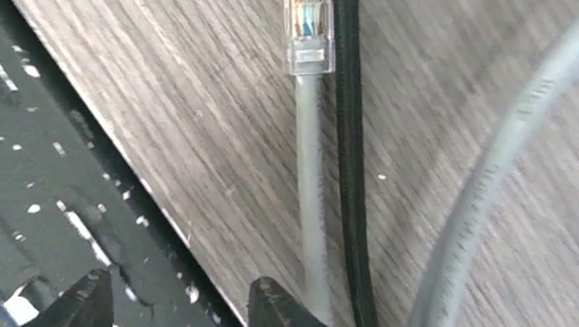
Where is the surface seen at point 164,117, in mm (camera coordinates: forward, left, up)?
(160, 35, 13)

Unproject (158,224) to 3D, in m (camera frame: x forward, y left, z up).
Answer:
(0.168, 0.039, -0.018)

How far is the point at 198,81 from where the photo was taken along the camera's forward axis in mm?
158

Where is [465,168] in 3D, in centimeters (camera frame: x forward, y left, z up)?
(16.1, -4.5, -0.2)

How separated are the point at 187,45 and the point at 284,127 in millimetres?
34

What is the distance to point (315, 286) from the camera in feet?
0.55

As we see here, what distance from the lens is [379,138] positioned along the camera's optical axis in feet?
0.53

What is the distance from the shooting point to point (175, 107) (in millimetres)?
160

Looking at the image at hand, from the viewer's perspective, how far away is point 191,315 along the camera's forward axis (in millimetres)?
172

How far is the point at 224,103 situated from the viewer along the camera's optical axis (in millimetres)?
159

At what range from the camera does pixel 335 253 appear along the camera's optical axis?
166 millimetres

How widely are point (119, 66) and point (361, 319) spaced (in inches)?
3.90

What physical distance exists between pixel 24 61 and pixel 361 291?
0.382ft

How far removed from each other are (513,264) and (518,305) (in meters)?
0.01

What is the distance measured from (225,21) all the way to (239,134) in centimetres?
3.0

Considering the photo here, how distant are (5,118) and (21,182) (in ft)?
0.06

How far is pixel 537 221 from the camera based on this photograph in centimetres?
16.4

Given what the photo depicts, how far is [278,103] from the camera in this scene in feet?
0.52
